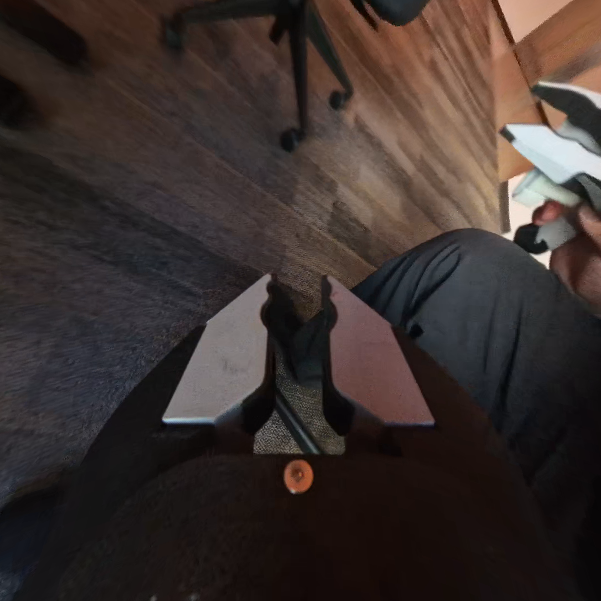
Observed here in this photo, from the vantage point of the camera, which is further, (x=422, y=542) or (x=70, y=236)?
(x=70, y=236)

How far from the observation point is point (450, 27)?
2224 millimetres

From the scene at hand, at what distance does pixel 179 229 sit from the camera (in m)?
0.597

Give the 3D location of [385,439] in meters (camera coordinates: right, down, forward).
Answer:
(0.021, 0.035, 0.062)

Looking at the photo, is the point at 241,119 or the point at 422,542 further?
the point at 241,119

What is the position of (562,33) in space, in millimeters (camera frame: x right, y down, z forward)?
(3635, -3696, 3492)

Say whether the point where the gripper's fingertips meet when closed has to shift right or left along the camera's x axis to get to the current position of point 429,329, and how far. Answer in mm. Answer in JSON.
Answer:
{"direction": "right", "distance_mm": 128}

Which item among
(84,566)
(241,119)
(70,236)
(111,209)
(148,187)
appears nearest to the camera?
(84,566)

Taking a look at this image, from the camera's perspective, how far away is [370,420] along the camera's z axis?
0.064 meters

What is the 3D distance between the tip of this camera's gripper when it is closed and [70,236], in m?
0.553

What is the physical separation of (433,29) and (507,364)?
2884mm

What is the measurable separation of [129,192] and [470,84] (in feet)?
10.349

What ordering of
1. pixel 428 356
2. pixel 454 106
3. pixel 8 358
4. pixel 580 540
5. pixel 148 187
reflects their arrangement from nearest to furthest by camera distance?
1. pixel 428 356
2. pixel 580 540
3. pixel 8 358
4. pixel 148 187
5. pixel 454 106

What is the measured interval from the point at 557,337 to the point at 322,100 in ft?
3.746

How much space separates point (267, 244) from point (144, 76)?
489 millimetres

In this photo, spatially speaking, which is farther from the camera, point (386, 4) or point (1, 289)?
point (386, 4)

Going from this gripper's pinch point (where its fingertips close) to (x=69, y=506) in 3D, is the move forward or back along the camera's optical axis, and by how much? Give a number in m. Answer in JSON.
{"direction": "back", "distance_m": 0.103}

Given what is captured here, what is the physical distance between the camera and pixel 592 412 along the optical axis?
205mm

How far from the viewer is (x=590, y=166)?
0.186 m

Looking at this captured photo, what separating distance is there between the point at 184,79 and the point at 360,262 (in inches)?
29.93

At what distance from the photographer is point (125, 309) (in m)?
0.507

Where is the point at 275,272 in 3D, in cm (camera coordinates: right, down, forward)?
(-7.3, -8.2, 73.3)

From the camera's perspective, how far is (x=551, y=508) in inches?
7.24

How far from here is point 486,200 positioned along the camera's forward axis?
204.2 centimetres

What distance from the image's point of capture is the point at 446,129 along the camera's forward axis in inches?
69.91

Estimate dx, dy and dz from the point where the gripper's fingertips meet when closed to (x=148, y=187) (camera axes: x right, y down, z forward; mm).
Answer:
(-345, -241, 420)

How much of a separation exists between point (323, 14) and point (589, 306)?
1535mm
